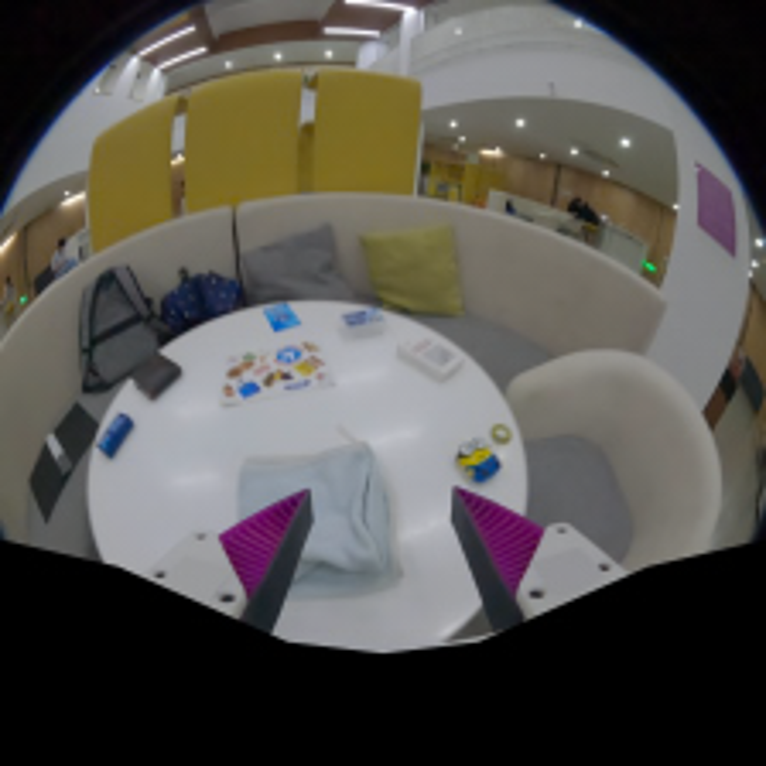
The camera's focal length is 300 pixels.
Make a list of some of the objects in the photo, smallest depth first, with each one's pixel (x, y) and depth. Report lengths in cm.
- light blue cloth: [350, 548]; 27.1 cm
- blue yellow package: [477, 459]; 40.2 cm
- green tape roll: [500, 432]; 47.2 cm
- black wallet: [159, 371]; 49.8 cm
- sticker sheet: [295, 367]; 56.5 cm
- white box: [432, 357]; 58.2 cm
- blue card: [282, 316]; 70.7 cm
- gray pillow: [299, 268]; 112.7 cm
- yellow green pillow: [415, 271]; 119.7 cm

